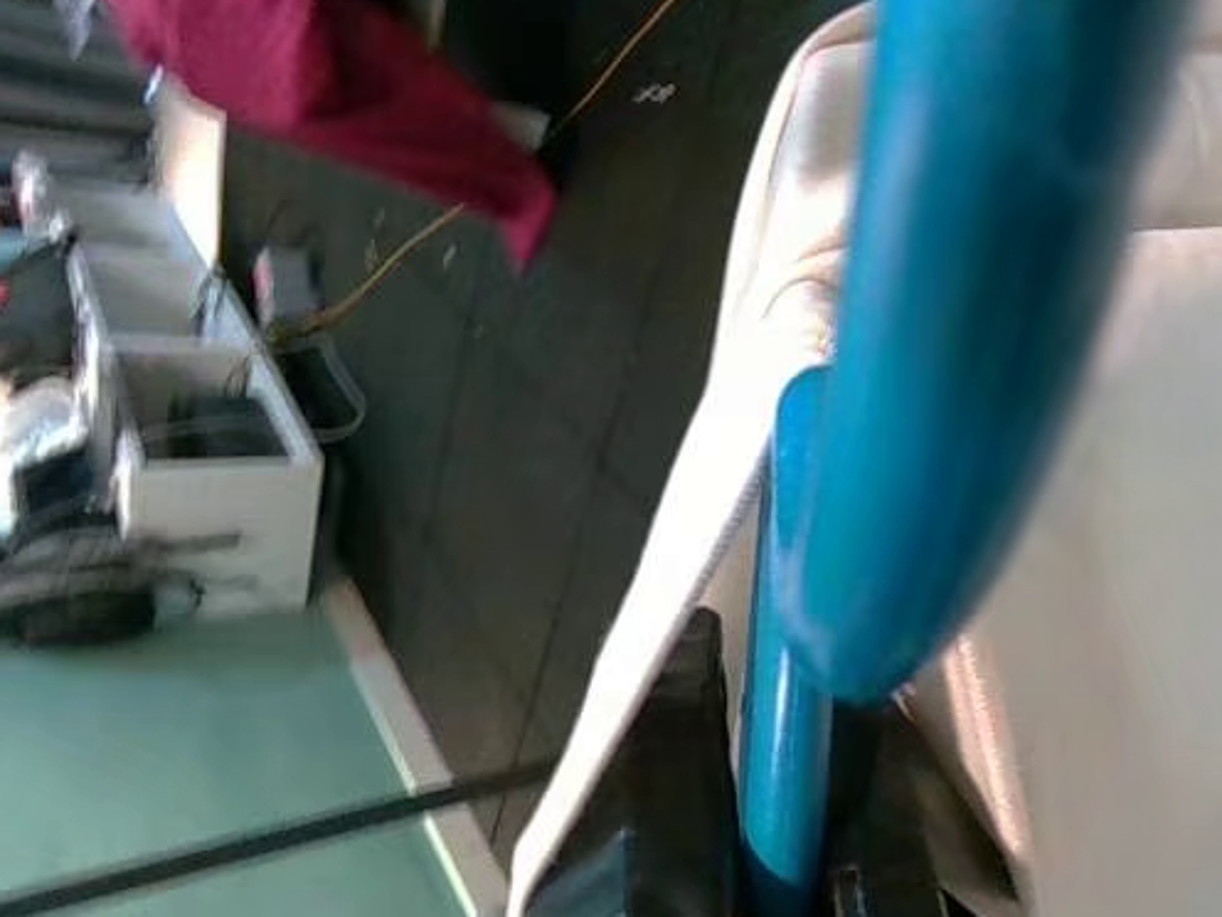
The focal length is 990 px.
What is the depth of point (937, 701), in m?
0.089
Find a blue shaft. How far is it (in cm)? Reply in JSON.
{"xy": [1021, 52], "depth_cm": 4.9}
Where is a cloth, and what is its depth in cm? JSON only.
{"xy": [264, 40], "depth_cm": 100.3}
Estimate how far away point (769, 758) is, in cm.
6.7
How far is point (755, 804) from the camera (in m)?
0.068
